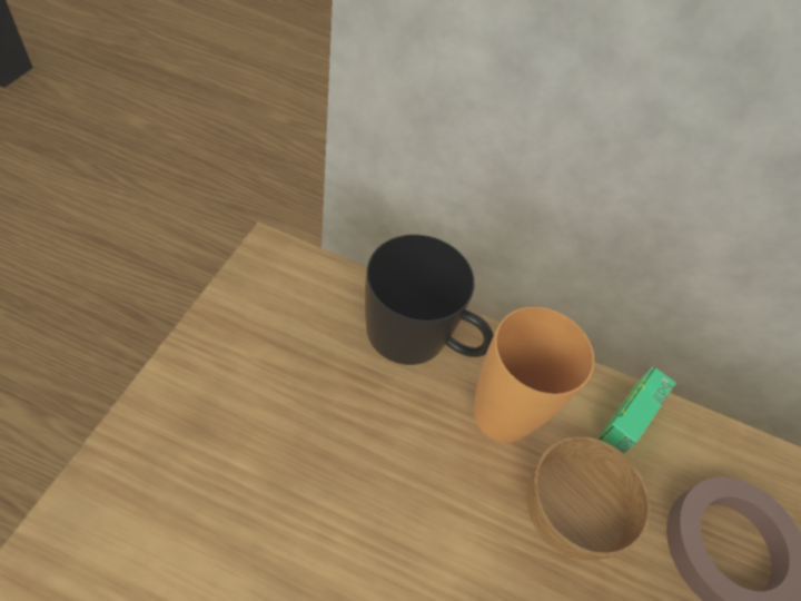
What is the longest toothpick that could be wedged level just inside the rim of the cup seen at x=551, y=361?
3.0 in
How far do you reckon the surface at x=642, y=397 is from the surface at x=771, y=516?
5.6 in
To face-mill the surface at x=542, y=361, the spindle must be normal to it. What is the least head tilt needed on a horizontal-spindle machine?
6°
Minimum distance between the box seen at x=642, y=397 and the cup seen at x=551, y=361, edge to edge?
2.2 in
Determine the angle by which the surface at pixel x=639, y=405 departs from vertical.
90°
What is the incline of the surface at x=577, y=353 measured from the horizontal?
88°
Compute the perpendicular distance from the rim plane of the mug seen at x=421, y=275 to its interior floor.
3.2 in
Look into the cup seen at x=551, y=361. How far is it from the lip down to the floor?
4.6 in
